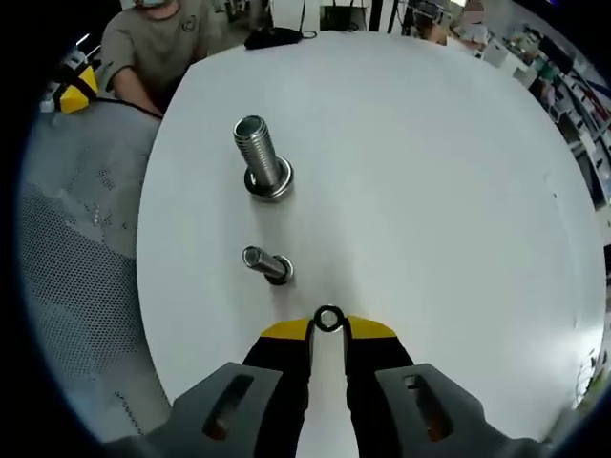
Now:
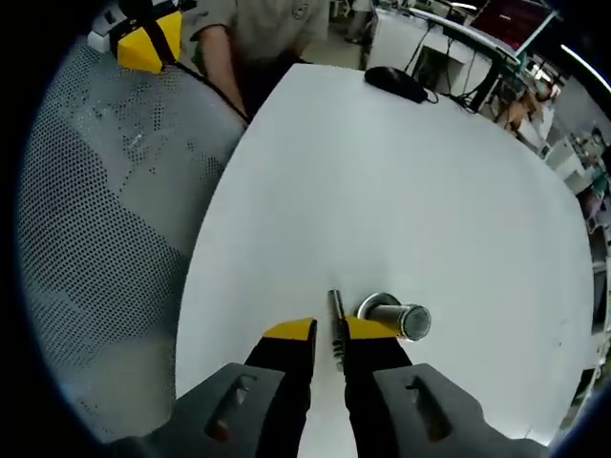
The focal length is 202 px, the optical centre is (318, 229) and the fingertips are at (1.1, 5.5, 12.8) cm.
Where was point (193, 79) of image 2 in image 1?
[112, 104]
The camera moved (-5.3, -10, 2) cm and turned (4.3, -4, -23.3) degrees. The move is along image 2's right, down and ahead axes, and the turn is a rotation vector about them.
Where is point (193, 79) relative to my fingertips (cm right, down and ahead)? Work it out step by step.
Same point in image 1: (112, 104)
Lens distortion: too large to triangulate
Depth ≈ 13.4 cm
Right of the camera ≈ -12.9 cm
Down from the camera ≈ -15.5 cm
Offset = (right, down, depth) - fingertips = (-12.9, -15.5, 13.4) - (1.1, 5.5, 12.8) = (-14.0, -21.0, 0.6) cm
Between the fingers? no
